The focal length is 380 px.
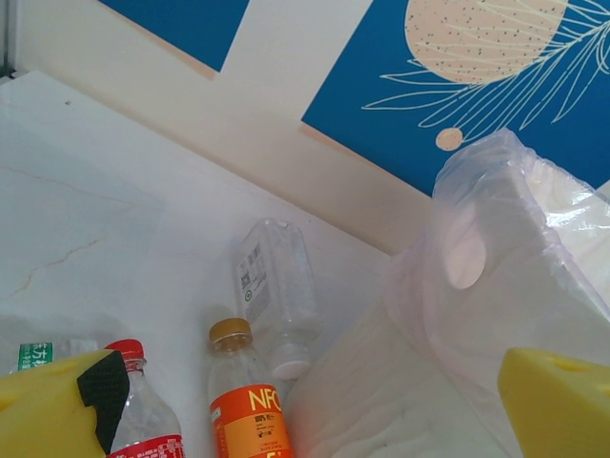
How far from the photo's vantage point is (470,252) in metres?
0.19

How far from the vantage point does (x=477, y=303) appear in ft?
0.60

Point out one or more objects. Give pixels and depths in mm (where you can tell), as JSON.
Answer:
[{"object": "clear bottle", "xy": [276, 286]}, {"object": "orange-label bottle", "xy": [246, 415], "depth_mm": 290}, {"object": "red-cap bottle", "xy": [145, 425], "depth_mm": 253}, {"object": "lined bin wall", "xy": [515, 248], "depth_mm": 171}]

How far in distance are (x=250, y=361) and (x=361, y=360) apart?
119 millimetres

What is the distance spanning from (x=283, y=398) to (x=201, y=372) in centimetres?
8.3

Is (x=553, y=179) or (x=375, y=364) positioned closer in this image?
(x=375, y=364)

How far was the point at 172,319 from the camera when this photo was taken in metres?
0.37

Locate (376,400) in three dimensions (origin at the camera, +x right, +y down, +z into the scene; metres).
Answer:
(0.045, 0.109, 0.237)

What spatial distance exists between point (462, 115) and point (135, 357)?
0.47m

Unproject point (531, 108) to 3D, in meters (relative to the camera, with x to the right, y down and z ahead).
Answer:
(0.291, -0.155, 0.479)

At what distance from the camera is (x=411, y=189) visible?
0.57 meters

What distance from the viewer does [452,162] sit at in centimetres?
25.6

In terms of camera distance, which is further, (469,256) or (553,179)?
(553,179)

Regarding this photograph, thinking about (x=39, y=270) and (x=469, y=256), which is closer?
(x=469, y=256)

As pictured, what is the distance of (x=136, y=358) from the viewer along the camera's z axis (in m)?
0.29

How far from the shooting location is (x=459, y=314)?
18.8 centimetres

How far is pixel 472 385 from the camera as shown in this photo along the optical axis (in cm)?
18.5

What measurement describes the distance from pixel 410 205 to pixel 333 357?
346 millimetres
